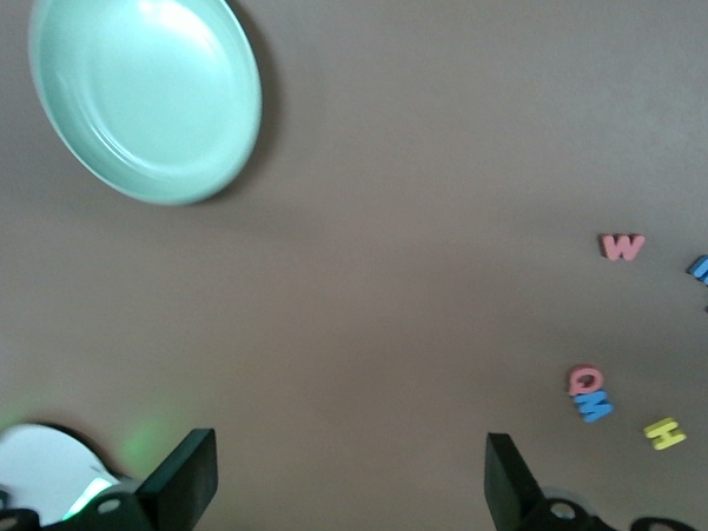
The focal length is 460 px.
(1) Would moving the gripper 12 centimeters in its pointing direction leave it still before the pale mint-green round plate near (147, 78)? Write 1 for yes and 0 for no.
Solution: 1
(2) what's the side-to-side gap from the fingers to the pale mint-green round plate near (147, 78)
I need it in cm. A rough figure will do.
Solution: Left 20 centimeters.
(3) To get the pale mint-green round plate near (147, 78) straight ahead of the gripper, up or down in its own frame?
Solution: Up.
